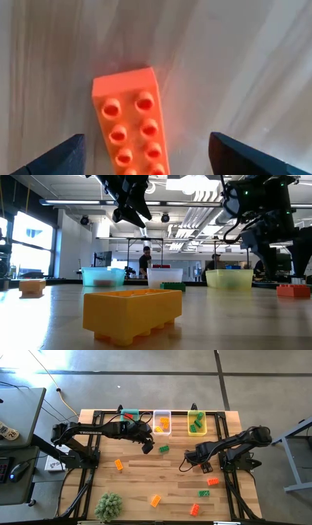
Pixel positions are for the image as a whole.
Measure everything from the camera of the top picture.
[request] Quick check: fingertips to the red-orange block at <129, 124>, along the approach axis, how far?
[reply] 11 millimeters
